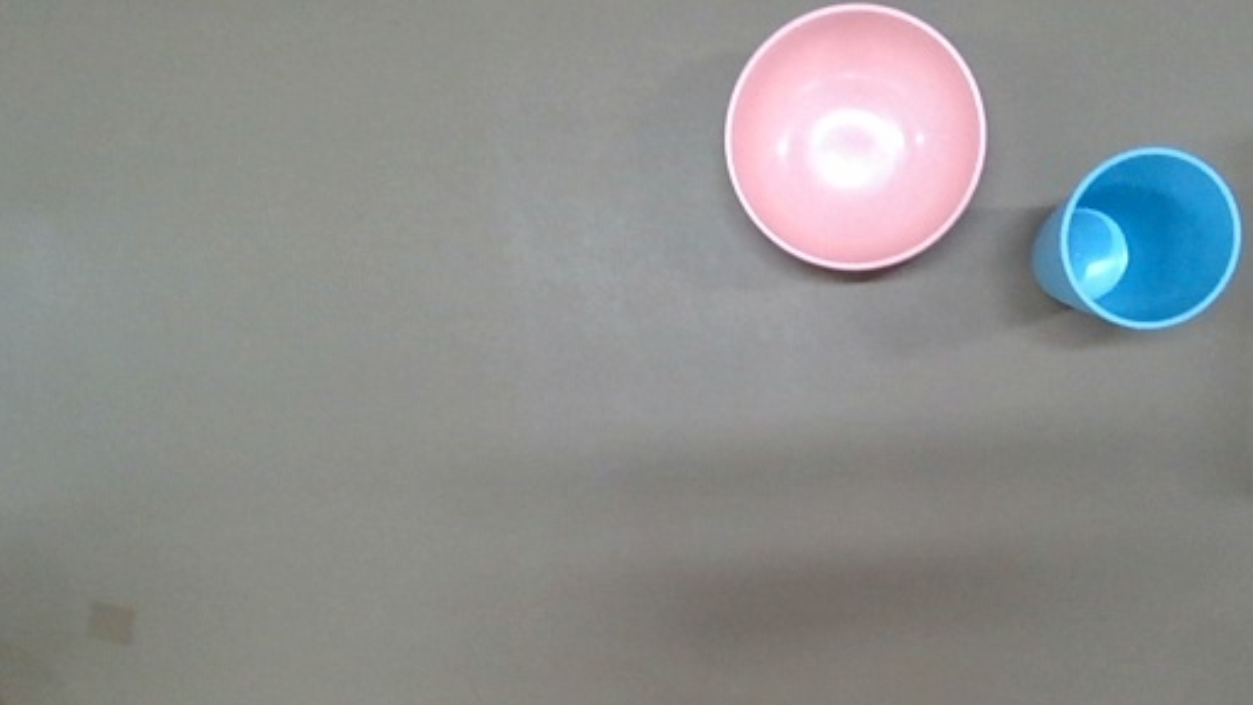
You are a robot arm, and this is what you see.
What's the length of the vector from the blue cup at (1136, 251) to the pink bowl at (858, 121), in metres? Tell me briefly.

I'd say 0.17 metres.

what is distance of the pink bowl at (858, 121) to the camera
Measure in metres. Tell me briefly.

Close to 0.53 metres.

Tell me if the pink bowl at (858, 121) is wider than 0.095 metres.

yep

How far is the blue cup at (1136, 251) from where the picture was taken, in metres? Tell me briefly.

It's roughly 0.53 metres from the lens.

